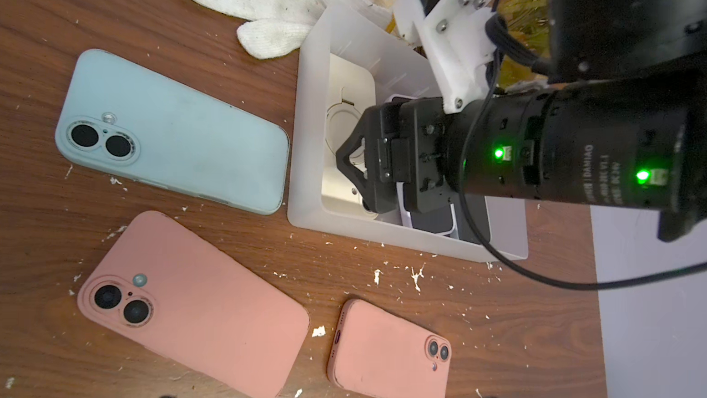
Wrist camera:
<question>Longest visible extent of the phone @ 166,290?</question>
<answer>154 mm</answer>
